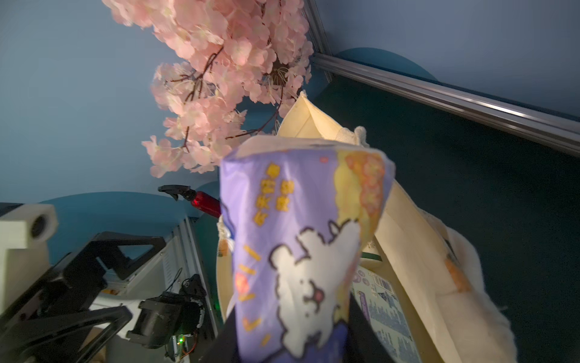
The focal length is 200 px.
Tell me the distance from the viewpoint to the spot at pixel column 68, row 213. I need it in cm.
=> 55.8
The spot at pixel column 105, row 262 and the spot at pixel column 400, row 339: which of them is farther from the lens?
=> spot at pixel column 105, row 262
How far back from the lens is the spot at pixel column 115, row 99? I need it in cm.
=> 48.2
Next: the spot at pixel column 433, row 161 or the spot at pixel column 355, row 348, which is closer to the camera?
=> spot at pixel column 355, row 348
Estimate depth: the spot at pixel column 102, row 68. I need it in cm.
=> 44.4
